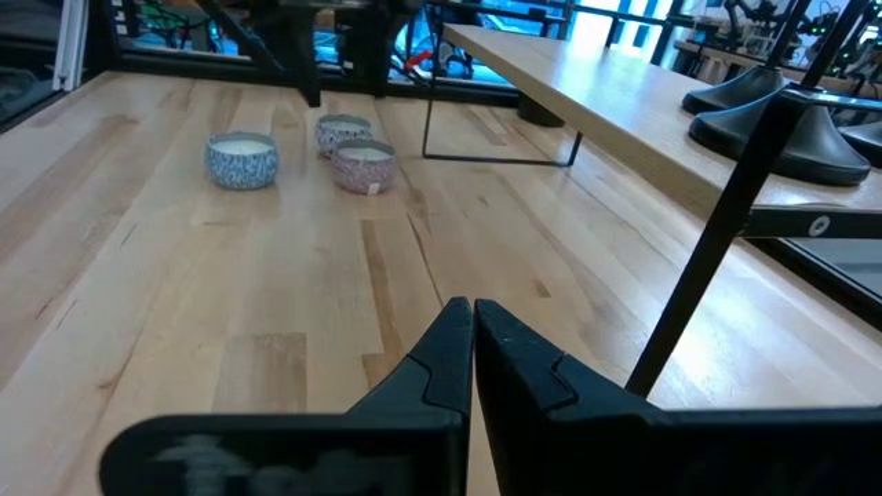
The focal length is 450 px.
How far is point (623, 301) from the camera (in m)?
0.341
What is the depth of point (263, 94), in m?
0.638
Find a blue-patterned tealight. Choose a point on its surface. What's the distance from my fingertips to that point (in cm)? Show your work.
Where the fingertips would meet: pixel (482, 323), depth ≈ 10.9 cm
Blue-patterned tealight: pixel (240, 152), depth ≈ 38.2 cm
Ahead = object depth − fingertip depth = 38.2 − 10.9 = 27.3 cm
Right of the fingertips ≈ -17.9 cm
Down from the fingertips ≈ -9.9 cm
Distance = √(ahead² + right² + down²) = √(27.3² + (-17.9)² + (-9.9)²) = 34.1 cm
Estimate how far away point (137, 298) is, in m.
0.264
